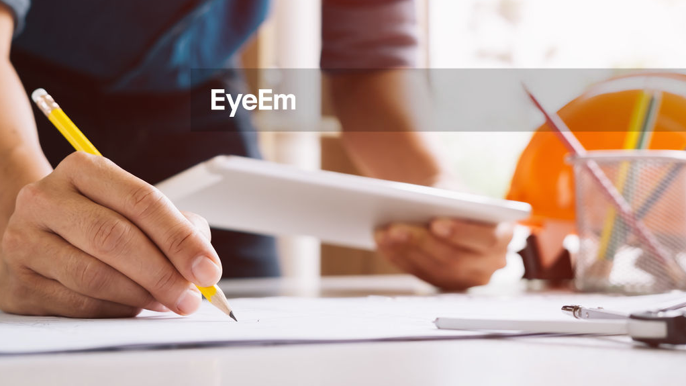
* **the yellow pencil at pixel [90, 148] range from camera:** 0.629m
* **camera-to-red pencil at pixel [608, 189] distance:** 0.799m
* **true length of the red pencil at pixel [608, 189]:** 0.168m
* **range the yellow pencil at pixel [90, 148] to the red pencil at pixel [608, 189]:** 0.362m
